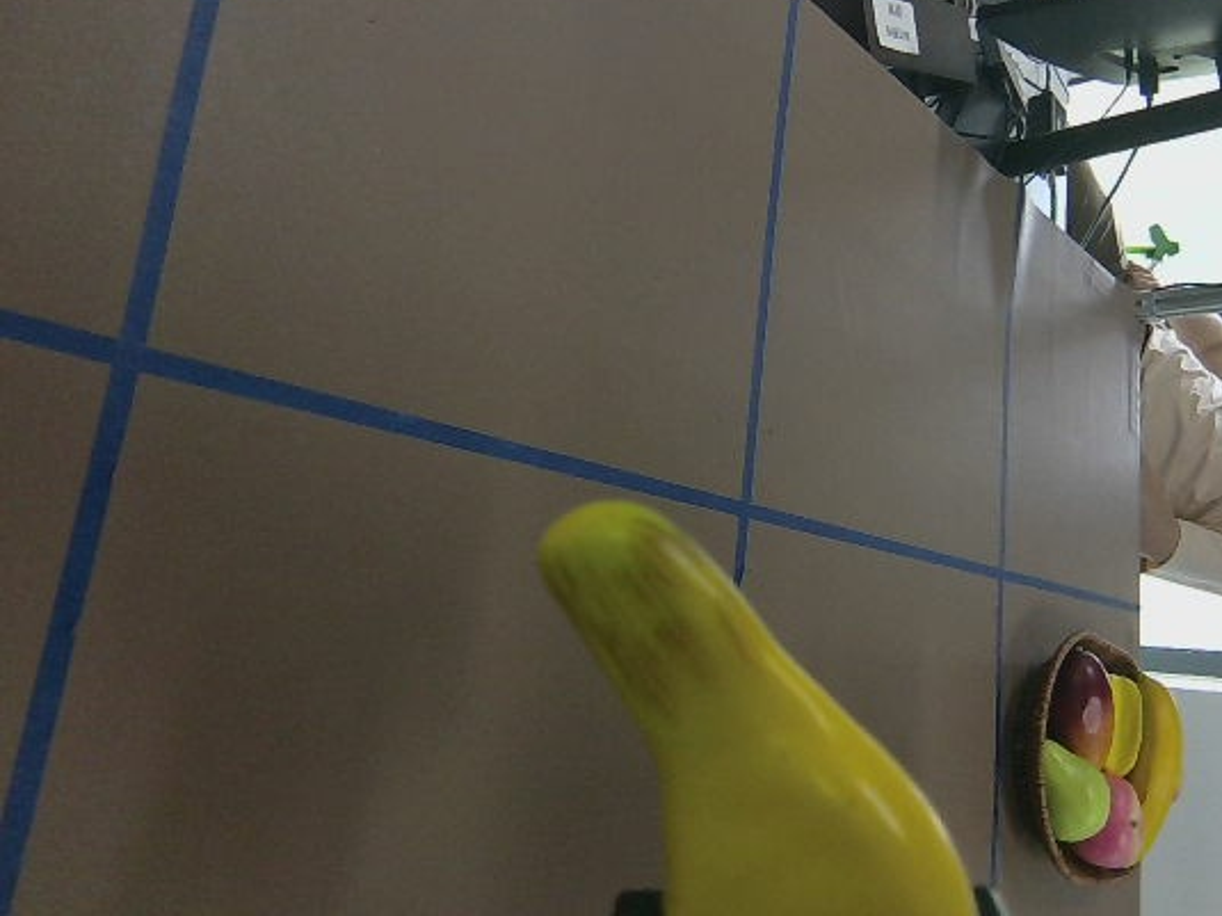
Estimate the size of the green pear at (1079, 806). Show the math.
Actual size: about 7.3 cm
Endpoints: (1072, 755), (1084, 839)
Size in the image = sqrt((1084 - 1072)^2 + (839 - 755)^2) = 85 px
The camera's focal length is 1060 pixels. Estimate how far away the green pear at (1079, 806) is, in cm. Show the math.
Depth = focal length * actual size / size in the image = 1060 * 7.3 / 85 = 91.0 cm
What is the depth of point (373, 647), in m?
0.482
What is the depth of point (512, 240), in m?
0.565
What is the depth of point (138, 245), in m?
0.416
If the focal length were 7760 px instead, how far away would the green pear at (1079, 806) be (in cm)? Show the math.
Depth = focal length * actual size / size in the image = 7760 * 7.3 / 85 = 666.4 cm
